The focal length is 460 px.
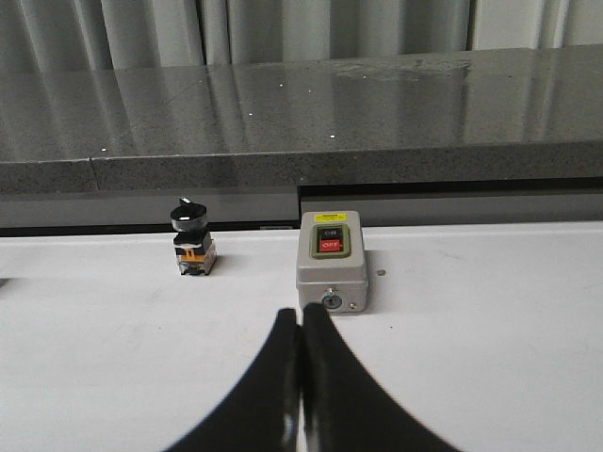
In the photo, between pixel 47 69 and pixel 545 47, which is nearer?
pixel 545 47

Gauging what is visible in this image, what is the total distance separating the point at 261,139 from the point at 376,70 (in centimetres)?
44.0

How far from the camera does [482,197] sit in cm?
50.6

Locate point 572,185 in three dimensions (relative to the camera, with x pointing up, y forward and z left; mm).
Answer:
(32, 495, -290)

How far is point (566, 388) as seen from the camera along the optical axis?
12.34 inches

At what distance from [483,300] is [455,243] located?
9.6cm

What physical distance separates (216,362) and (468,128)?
36.7cm

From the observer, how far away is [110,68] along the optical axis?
1.089 meters

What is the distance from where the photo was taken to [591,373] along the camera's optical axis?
0.323m

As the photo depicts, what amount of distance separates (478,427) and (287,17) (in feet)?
3.142

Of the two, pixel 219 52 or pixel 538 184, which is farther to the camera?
pixel 219 52

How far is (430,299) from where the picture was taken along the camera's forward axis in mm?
406

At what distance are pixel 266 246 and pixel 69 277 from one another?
0.202 m

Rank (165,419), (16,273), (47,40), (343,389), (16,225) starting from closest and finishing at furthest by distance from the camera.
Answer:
(343,389)
(165,419)
(16,273)
(16,225)
(47,40)

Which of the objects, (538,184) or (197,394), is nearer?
(197,394)

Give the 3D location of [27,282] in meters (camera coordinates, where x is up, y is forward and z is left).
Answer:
(-0.068, 0.472, 0.273)

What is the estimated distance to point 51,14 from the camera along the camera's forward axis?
1.053 metres

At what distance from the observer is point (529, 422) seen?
29.2 cm

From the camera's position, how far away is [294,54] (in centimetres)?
107.3

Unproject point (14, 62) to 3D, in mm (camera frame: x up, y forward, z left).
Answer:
(361, 1109, 673)

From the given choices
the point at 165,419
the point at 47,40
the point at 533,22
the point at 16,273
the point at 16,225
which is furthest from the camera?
the point at 47,40

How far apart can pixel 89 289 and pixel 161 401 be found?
0.177 m

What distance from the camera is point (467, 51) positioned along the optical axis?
1.014m
